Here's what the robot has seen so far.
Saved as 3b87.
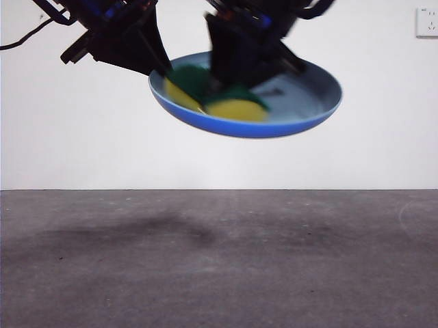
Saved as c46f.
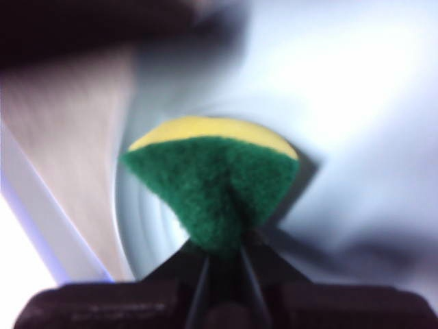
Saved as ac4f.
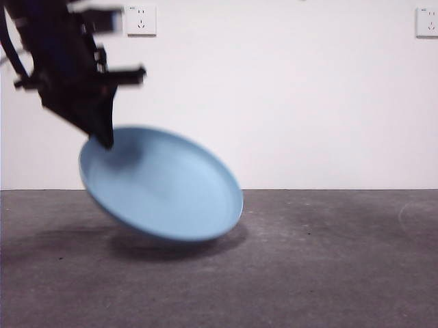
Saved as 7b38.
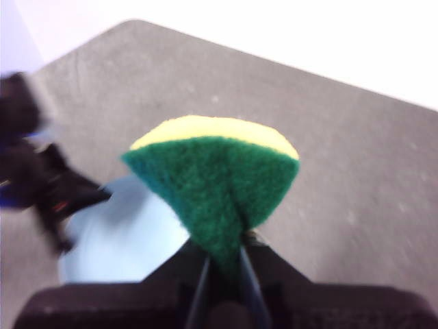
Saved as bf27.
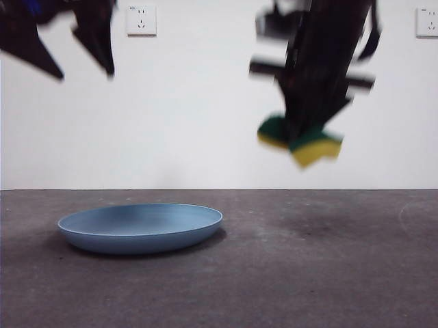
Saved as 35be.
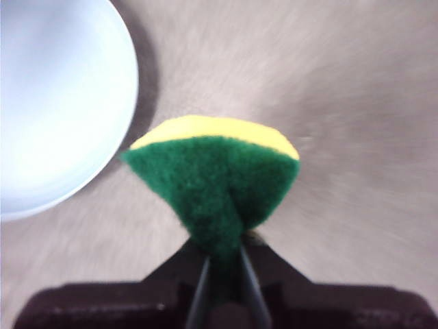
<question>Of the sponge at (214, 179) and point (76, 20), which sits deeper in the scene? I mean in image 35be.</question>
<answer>Point (76, 20).</answer>
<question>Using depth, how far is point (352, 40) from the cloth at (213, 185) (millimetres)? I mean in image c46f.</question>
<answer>64 mm.</answer>
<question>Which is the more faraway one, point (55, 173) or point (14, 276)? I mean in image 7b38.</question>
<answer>Point (14, 276).</answer>
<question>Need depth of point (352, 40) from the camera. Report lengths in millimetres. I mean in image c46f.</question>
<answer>98 mm.</answer>
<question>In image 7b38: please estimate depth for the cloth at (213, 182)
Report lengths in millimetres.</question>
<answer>98 mm.</answer>
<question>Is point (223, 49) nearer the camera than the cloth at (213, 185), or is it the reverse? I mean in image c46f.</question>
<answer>The cloth at (213, 185).</answer>
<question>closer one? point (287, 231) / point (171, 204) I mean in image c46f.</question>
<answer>Point (171, 204).</answer>
